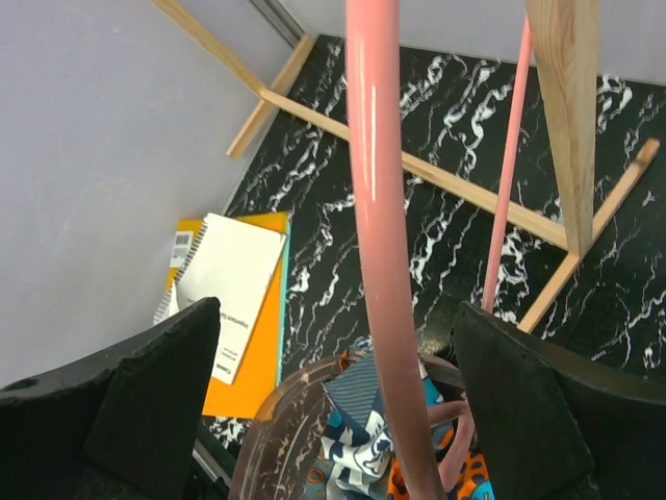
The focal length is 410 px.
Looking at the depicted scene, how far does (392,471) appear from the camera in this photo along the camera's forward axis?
1.365 ft

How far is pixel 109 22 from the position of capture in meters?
0.567

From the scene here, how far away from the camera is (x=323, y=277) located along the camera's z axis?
628 mm

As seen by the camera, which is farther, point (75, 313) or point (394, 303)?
point (75, 313)

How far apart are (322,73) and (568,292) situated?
1.798ft

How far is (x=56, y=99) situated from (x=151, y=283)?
1.194 feet

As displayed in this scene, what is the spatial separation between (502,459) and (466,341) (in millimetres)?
37

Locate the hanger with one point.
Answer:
(373, 156)

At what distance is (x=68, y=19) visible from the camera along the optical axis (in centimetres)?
53.3

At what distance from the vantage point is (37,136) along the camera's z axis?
22.21 inches

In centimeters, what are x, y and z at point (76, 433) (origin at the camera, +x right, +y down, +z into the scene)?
(-4.4, 3.1, 6.9)

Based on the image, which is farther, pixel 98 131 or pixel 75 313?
pixel 75 313

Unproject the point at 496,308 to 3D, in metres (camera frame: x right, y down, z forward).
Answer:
(0.193, 0.066, 0.492)

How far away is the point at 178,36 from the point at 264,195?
284mm

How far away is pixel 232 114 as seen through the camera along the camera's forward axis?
77.0 cm

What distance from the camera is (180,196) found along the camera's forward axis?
0.765m

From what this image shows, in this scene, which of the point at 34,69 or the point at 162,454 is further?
the point at 34,69

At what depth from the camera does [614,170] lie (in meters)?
0.464
